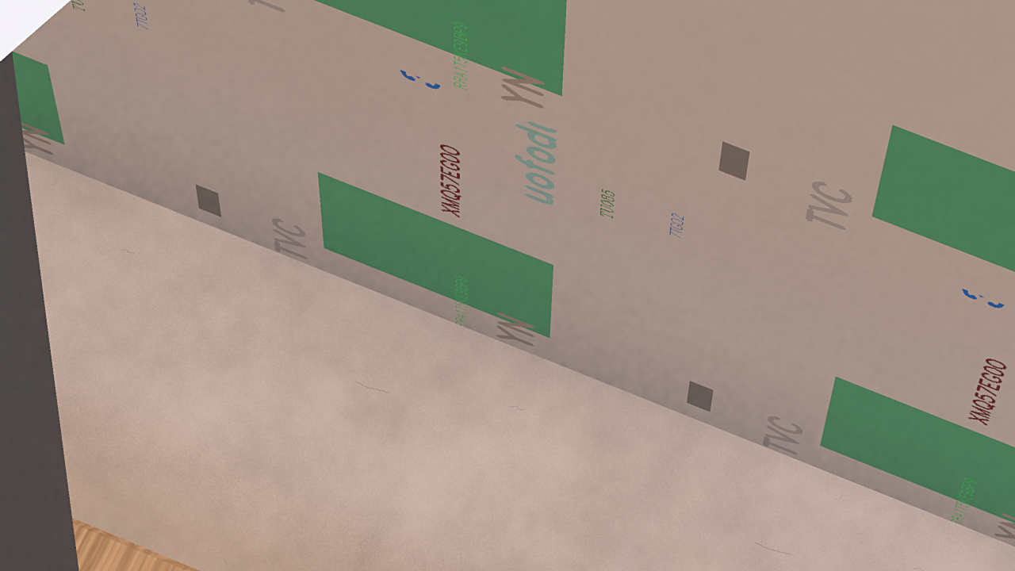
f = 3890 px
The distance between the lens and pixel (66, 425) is 1.74 meters.
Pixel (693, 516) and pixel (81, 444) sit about 0.27 meters from each other.
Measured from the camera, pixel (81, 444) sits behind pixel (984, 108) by 0.36 meters.
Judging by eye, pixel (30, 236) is 0.50 meters from the camera.
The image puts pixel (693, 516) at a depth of 1.72 meters.
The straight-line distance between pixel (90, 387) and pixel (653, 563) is 0.26 meters.
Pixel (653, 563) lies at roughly 1.71 meters from the camera.
